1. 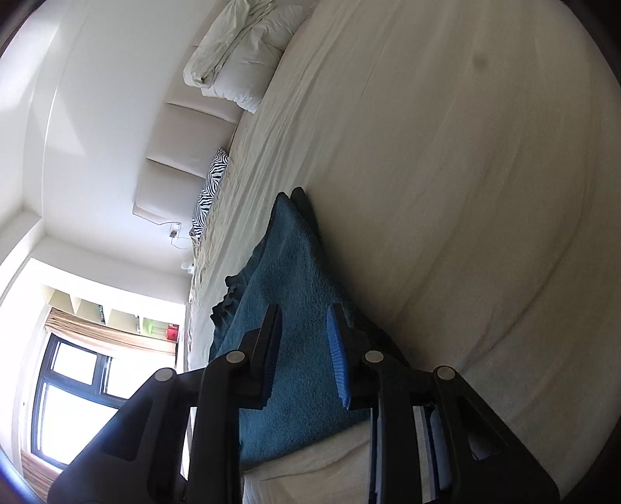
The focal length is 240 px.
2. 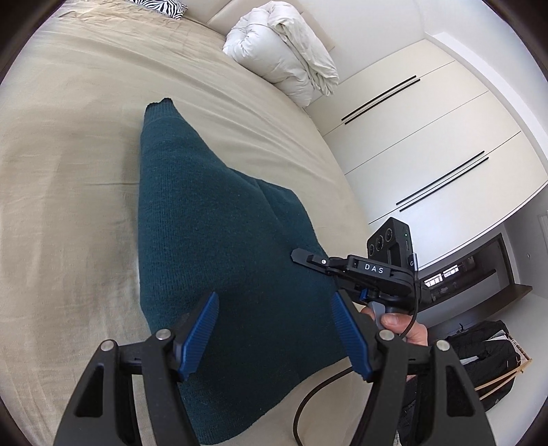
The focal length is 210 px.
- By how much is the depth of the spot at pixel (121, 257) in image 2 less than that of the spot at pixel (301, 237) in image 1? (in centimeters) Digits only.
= 9.6
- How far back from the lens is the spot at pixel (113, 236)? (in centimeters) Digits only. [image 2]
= 13.1
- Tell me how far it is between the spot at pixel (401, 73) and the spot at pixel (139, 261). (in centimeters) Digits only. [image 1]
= 268.6
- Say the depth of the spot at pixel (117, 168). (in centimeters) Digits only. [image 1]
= 150.2
